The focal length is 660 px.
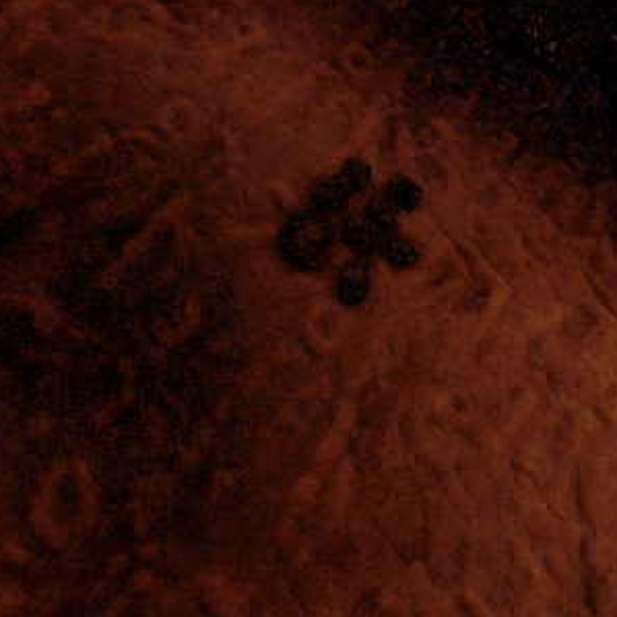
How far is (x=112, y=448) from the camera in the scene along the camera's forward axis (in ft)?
6.94

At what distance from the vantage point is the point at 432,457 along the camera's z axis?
247 centimetres

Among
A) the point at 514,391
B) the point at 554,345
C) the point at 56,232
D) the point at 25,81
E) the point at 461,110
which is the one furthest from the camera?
the point at 461,110

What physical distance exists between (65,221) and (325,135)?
113 centimetres

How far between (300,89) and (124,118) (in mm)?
790

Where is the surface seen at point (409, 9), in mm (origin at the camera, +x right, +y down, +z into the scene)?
(563, -1658, 3417)

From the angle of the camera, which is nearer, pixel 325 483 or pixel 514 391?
pixel 325 483

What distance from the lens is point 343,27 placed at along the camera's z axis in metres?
3.15

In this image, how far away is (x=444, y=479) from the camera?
2.47 metres

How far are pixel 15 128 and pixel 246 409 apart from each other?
4.05ft

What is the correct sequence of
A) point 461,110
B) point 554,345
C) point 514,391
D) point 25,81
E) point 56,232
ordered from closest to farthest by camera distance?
point 56,232 → point 25,81 → point 514,391 → point 554,345 → point 461,110

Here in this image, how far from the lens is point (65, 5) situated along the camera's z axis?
259cm

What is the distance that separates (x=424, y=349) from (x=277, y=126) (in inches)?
43.6

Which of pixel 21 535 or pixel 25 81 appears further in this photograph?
pixel 25 81

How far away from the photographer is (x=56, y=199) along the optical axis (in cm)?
231

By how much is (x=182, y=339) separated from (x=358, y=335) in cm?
66

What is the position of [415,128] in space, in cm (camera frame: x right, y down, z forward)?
(53, -88, 309)

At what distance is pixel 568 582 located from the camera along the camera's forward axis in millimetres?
2491

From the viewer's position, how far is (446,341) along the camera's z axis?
2.69 m

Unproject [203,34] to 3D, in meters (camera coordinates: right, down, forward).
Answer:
(-0.44, -1.19, 2.80)

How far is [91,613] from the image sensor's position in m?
1.95

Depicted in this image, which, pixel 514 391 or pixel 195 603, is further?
pixel 514 391

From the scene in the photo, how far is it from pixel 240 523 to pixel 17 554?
591 millimetres
